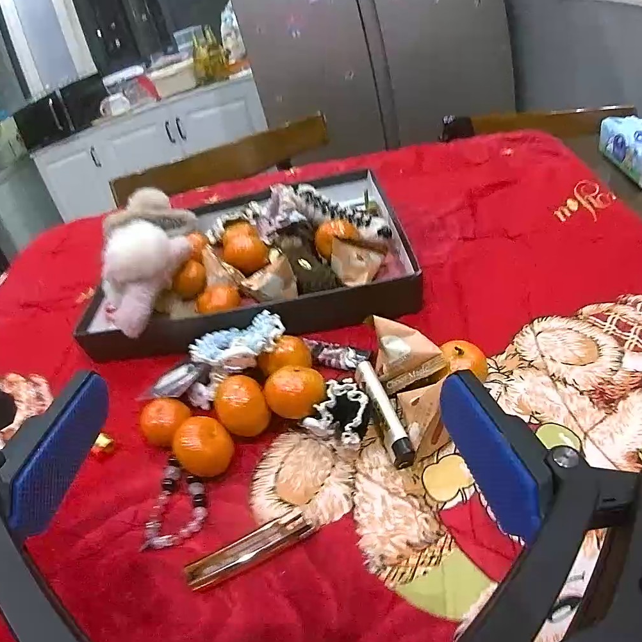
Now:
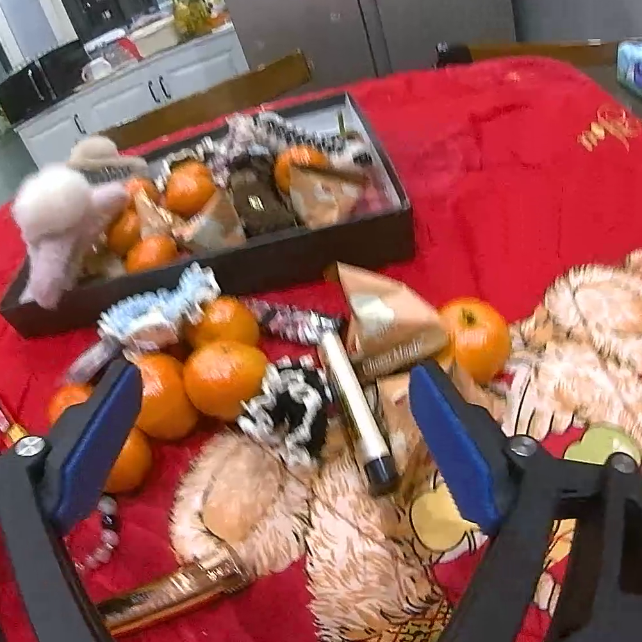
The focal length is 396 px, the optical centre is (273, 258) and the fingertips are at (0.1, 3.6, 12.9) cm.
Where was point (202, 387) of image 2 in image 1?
[282, 397]
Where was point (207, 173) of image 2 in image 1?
[255, 232]
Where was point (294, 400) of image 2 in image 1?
[351, 401]
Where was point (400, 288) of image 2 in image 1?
[414, 331]
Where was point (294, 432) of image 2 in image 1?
[351, 422]
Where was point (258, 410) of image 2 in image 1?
[324, 410]
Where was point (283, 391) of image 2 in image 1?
[342, 396]
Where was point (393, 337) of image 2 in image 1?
[410, 364]
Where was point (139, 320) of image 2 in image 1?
[227, 350]
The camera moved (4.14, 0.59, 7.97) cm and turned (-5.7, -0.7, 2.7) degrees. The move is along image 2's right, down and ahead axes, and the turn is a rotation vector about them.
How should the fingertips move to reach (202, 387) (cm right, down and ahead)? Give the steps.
Same point in image 1: (282, 397)
Lens distortion: small
Corrected for the turn = (282, 397) rotated by (5.7, 0.7, -2.7) degrees = (292, 354)
Shift in x = 292 - 202 = 90 px
Pixels from centre = 292 - 273 = 19 px
Depth = (focal length * move right - pixels from centre * move ahead) / shift = (396 * 4.14 - 19 * 7.97) / 90 = (1639.44 - 151.43) / 90 = 1488.01 / 90 = 16.5 cm
Right of the camera: about -3.2 cm
Down from the camera: about 5.7 cm
Offset = (right, down, depth) - fingertips = (-3.2, 5.7, 16.5) - (0.1, 3.6, 12.9) = (-3.3, 2.1, 3.6) cm
Between the fingers? no
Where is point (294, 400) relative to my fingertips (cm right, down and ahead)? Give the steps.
Same point in image 1: (351, 401)
Lens distortion: too large to triangulate
Depth: about 13.4 cm
Right of the camera: about 0.7 cm
Down from the camera: about 5.0 cm
Offset = (right, down, depth) - fingertips = (0.7, 5.0, 13.4) - (0.1, 3.6, 12.9) = (0.6, 1.4, 0.5) cm
Between the fingers? maybe
